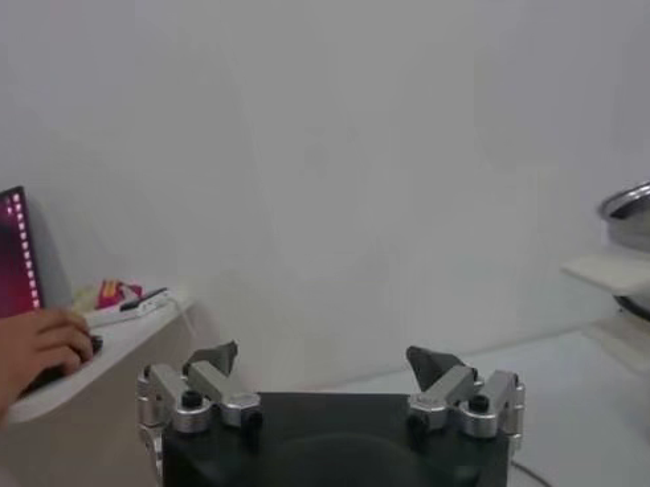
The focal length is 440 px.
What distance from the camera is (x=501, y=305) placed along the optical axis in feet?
2.137

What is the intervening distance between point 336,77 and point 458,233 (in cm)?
28.2

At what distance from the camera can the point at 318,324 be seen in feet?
2.235

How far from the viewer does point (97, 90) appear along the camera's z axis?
0.648 meters

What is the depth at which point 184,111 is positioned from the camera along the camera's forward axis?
2.103 ft

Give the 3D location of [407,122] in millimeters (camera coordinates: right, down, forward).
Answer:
(114, -170, 617)

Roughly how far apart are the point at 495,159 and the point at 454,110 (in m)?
0.089

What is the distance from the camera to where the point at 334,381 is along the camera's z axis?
0.695 meters

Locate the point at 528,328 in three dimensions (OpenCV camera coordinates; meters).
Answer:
(0.300, 0.126, 0.653)

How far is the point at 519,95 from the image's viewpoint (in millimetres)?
598

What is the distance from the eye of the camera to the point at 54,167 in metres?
0.676

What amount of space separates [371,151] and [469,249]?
0.659ft

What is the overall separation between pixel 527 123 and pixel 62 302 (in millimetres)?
774

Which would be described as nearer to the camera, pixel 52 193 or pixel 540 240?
pixel 540 240

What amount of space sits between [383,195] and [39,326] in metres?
0.453

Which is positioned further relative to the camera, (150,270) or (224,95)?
(150,270)

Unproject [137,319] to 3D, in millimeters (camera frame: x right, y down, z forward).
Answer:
(-252, 102, 571)

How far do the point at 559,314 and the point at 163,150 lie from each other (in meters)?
0.638

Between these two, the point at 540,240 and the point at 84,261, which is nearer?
the point at 540,240

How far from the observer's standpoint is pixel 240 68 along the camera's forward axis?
623 mm

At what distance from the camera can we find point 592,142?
1.973 feet
